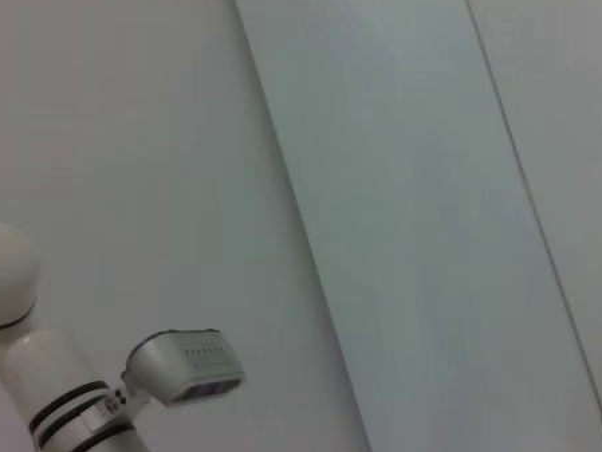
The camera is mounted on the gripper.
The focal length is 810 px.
does the point at (468, 129) exceed 100 cm in distance from the camera
Return a boolean. False
What's the length of the vector from the point at (468, 129) to the point at (221, 27), in cm? Reply in plain English. The Euclidean distance from the point at (468, 129) to the point at (221, 27) measures 44.1 cm.
Distance of the point at (287, 195) from the lens, in cm? Reply in plain English. In this image, the depth of the point at (287, 195) is roughly 105.7 cm.
Which one is less deep in the scene, the point at (264, 117) or the point at (571, 54)? Reply in plain English. Looking at the point at (264, 117) and the point at (571, 54), the camera sits closer to the point at (571, 54).
